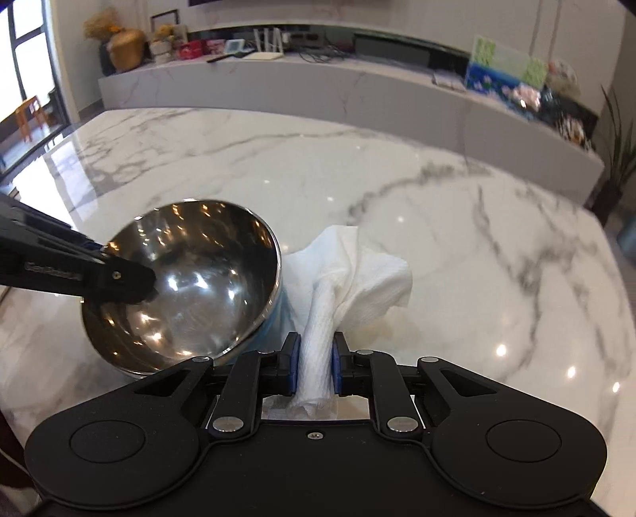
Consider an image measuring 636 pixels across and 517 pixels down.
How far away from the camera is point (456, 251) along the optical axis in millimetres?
275

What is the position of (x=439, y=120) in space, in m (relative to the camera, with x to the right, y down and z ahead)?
(0.554, -0.660, 1.139)

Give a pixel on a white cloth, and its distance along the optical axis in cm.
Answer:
[349,275], 15.0 cm

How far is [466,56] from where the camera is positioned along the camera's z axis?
108.1 centimetres

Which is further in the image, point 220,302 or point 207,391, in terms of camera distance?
point 220,302

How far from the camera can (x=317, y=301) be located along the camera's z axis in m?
0.138

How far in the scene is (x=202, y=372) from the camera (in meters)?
0.079

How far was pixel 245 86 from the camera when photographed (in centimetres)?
135.2

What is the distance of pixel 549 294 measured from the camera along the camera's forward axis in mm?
242

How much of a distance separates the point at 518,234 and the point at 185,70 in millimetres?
1871

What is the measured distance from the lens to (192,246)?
188 mm

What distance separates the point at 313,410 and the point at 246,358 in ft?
0.120

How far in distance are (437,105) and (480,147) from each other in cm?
27.6

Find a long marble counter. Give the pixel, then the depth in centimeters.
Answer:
[357,96], 121.0 centimeters

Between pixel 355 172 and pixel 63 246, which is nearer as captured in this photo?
pixel 63 246

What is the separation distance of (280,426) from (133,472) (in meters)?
0.032

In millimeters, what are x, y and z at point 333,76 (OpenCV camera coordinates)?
(81, -887, 1177)

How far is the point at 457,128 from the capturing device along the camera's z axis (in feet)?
3.700

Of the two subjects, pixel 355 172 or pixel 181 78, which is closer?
pixel 355 172
